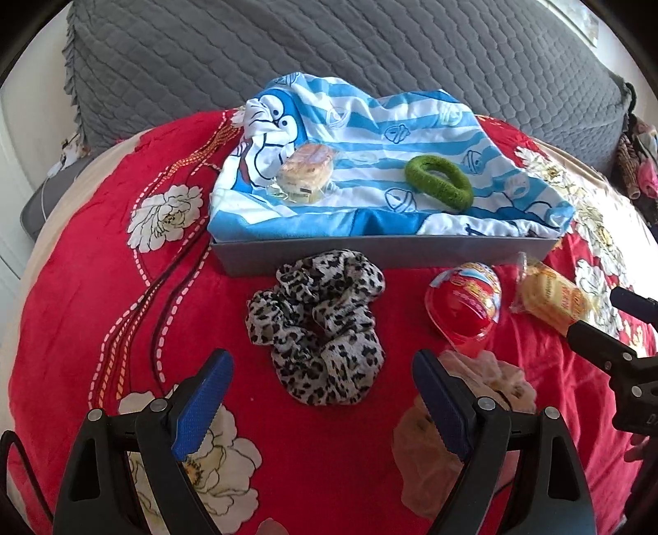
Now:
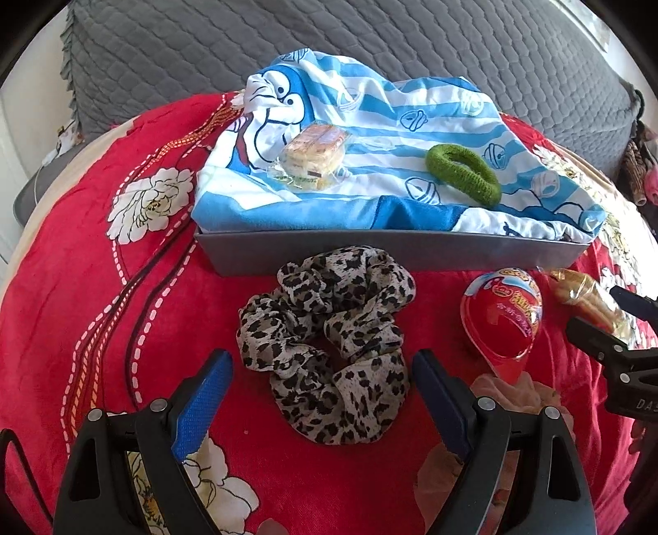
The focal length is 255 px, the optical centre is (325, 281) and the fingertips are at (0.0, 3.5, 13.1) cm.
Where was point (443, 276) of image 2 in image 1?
[414, 272]
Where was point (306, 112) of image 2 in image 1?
[299, 131]
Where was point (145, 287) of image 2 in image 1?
[166, 288]
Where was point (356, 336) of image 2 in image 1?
[336, 318]
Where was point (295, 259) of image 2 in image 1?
[289, 261]
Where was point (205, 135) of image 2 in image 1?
[209, 153]
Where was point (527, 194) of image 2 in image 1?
[499, 196]
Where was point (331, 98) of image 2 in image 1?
[321, 118]
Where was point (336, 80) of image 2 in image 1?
[325, 101]
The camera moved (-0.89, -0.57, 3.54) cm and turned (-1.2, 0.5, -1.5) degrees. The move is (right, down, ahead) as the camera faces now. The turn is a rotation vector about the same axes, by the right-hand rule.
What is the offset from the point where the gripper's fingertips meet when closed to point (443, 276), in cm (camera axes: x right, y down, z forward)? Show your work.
In image 1: (414, 272)
Lens distortion: too large to triangulate
Depth by eye ≈ 15.1 cm
Right of the camera ≈ 7.6 cm
Down from the camera ≈ -0.3 cm
From the fingertips = (right, down, depth) − fingertips = (7.6, -0.3, 15.1) − (0.0, 3.5, 13.1) = (7.6, -3.8, 2.0) cm
Would closing now pinch that exact spot? no
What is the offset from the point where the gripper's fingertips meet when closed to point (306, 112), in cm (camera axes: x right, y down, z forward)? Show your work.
In image 1: (299, 131)
Lens distortion: too large to triangulate
Depth by eye ≈ 23.3 cm
Right of the camera ≈ -2.1 cm
Down from the camera ≈ -18.5 cm
From the fingertips = (right, down, depth) − fingertips = (-2.1, -18.5, 23.3) − (0.0, 3.5, 13.1) = (-2.1, -22.0, 10.2) cm
Would closing now pinch that exact spot? no
